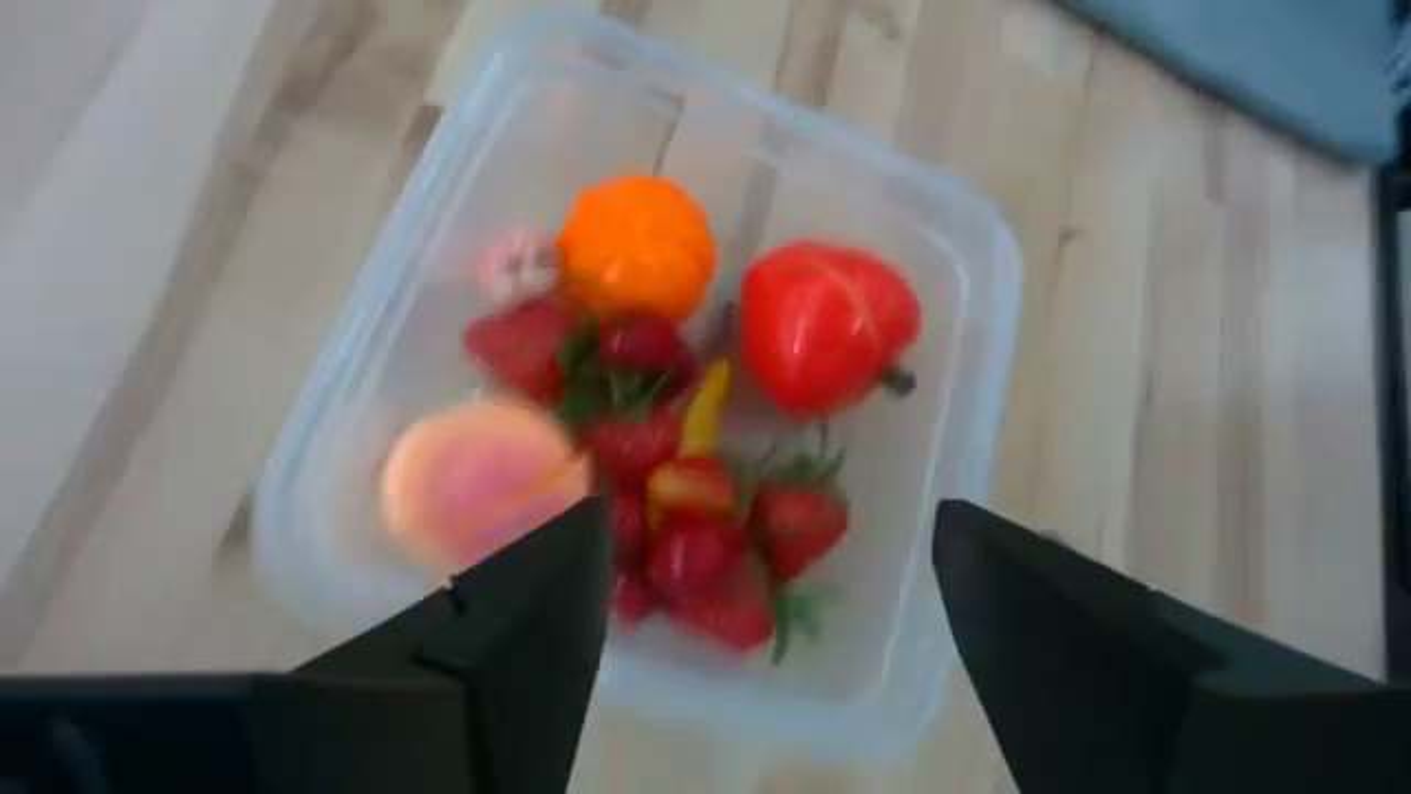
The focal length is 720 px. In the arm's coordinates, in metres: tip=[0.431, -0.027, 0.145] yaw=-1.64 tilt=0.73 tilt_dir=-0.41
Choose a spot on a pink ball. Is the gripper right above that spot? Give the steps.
Pink ball: at (477, 479)
Spot straight below the gripper: (645, 583)
Gap right in the picture ~ -0.048 m
Gap up in the picture ~ 0.024 m
Picture right, in the arm's axes = (cos(yaw), sin(yaw)) = (cos(-1.64), sin(-1.64)) = (-0.069, -0.998)
Picture up, in the arm's axes = (-sin(yaw), cos(yaw)) = (0.998, -0.069)
Move = gap right * picture right + gap up * picture up = -0.048 * (-0.069, -0.998) + 0.024 * (0.998, -0.069) = (0.027, 0.046) m
Goal = tip + move = (0.431, -0.027) + (0.027, 0.046) = (0.458, 0.019) m
Distance to move = sqrt(0.027**2 + 0.046**2) = 0.053 m
Lined up (within 0.02 m)? 0.053 >= 0.02, so no
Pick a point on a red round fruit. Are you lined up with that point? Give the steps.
Red round fruit: at (827, 325)
Spot straight below the gripper: (645, 583)
Gap right in the picture ~ 0.048 m
Gap up in the picture ~ 0.074 m
Picture right, in the arm's axes = (cos(yaw), sin(yaw)) = (cos(-1.64), sin(-1.64)) = (-0.069, -0.998)
Picture up, in the arm's axes = (-sin(yaw), cos(yaw)) = (0.998, -0.069)
Move = gap right * picture right + gap up * picture up = 0.048 * (-0.069, -0.998) + 0.074 * (0.998, -0.069) = (0.071, -0.053) m
Goal = tip + move = (0.431, -0.027) + (0.071, -0.053) = (0.502, -0.080) m
Distance to move = sqrt(0.071**2 + (-0.053)**2) = 0.089 m
Lined up (within 0.02 m)? 0.089 >= 0.02, so no
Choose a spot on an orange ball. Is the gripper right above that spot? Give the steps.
Orange ball: at (636, 243)
Spot straight below the gripper: (645, 583)
Gap right in the picture ~ -0.009 m
Gap up in the picture ~ 0.099 m
Picture right, in the arm's axes = (cos(yaw), sin(yaw)) = (cos(-1.64), sin(-1.64)) = (-0.069, -0.998)
Picture up, in the arm's axes = (-sin(yaw), cos(yaw)) = (0.998, -0.069)
Move = gap right * picture right + gap up * picture up = -0.009 * (-0.069, -0.998) + 0.099 * (0.998, -0.069) = (0.099, 0.002) m
Goal = tip + move = (0.431, -0.027) + (0.099, 0.002) = (0.530, -0.025) m
Distance to move = sqrt(0.099**2 + 0.002**2) = 0.099 m
Lined up (within 0.02 m)? 0.099 >= 0.02, so no
